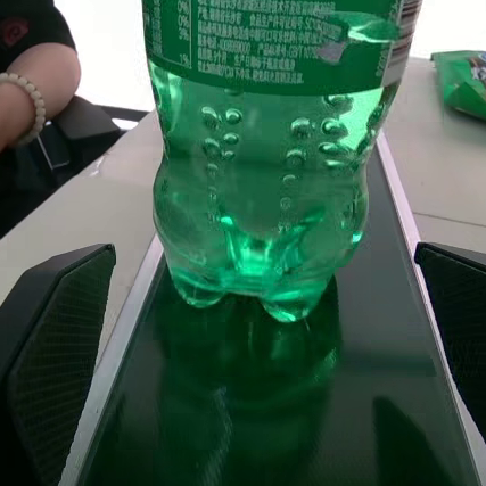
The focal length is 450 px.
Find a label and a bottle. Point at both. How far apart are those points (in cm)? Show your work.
Label: pixel (262, 16), depth: about 7.5 cm
Bottle: pixel (277, 39), depth: about 7.7 cm
Gap across the image: about 0.4 cm
Depth gap = 7.7 - 7.5 = 0.2 cm
Total distance = sqrt(gap across the image^2 + depth gap^2) = sqrt(0.4^2 + 0.2^2) = 0.4 cm
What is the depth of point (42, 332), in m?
0.065
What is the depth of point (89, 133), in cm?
55.7
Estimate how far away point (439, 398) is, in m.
0.105
